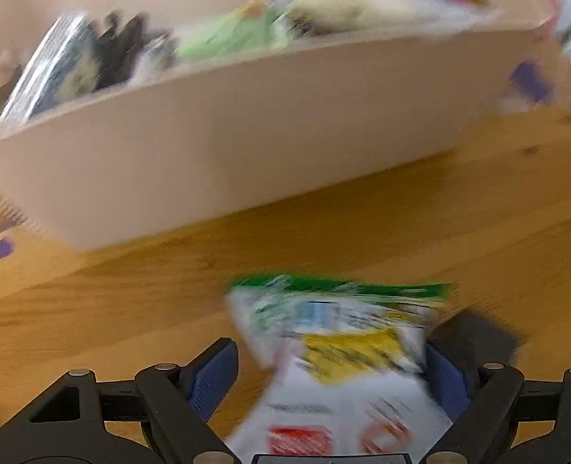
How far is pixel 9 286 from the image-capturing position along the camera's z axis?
205 millimetres

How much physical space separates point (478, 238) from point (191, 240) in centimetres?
16.6

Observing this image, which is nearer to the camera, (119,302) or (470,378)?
(470,378)

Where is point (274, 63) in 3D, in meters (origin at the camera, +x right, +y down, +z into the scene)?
(-0.004, -0.054, 0.120)

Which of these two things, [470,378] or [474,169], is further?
[474,169]

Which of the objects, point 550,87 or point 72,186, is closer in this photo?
point 72,186

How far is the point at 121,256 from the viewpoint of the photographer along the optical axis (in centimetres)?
21.1

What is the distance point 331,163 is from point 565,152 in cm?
20.3

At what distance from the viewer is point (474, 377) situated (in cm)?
8.8

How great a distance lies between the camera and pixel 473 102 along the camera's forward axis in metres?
0.183

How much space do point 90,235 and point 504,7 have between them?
0.262 m

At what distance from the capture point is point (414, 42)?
0.416ft

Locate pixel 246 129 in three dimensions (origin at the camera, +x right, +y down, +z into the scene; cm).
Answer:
(-1.6, -4.0, 15.1)

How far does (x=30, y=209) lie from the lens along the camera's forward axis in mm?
148

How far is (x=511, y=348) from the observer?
0.145 metres

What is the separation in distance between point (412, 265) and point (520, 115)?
170mm

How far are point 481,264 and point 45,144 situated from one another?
223 millimetres

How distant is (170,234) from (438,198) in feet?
0.525

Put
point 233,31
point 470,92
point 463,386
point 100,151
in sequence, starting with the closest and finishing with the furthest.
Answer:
1. point 463,386
2. point 100,151
3. point 470,92
4. point 233,31

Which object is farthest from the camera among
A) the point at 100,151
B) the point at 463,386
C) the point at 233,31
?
the point at 233,31

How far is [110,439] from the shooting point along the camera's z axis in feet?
0.208

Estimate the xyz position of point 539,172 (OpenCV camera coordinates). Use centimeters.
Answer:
(18.1, -4.6, 23.9)

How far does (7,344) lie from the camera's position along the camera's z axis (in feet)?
0.625
